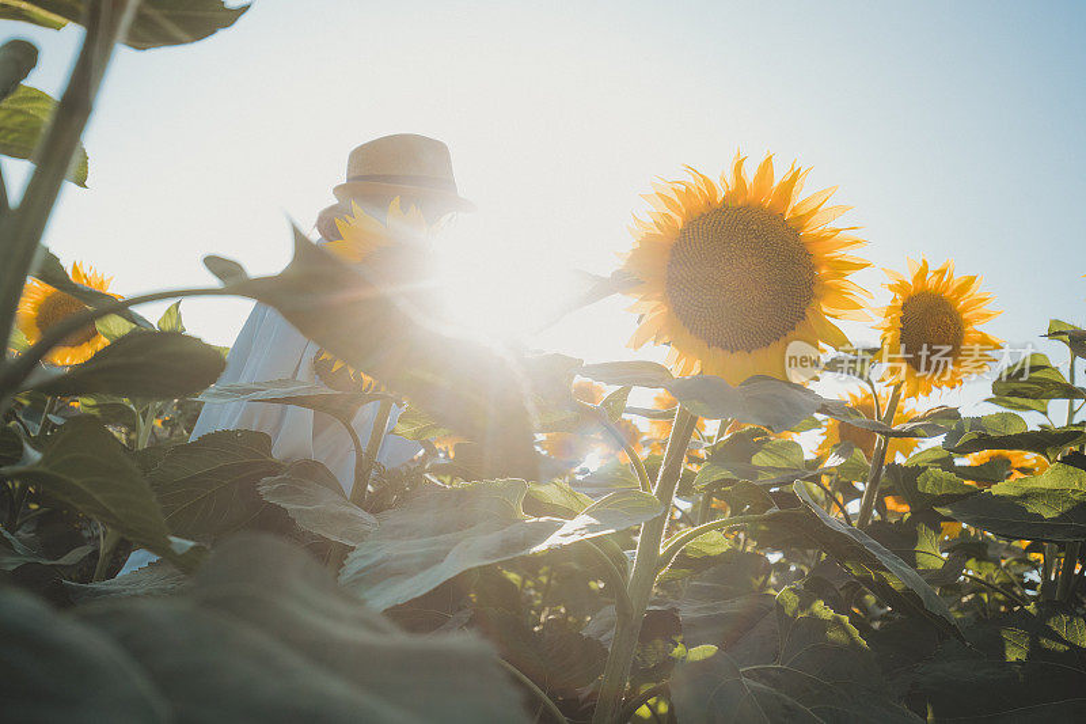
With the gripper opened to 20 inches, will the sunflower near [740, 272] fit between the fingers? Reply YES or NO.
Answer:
YES
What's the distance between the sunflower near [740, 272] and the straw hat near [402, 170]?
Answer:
40.5 inches
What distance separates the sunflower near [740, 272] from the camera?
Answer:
28.4 inches
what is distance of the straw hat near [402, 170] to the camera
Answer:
62.2 inches
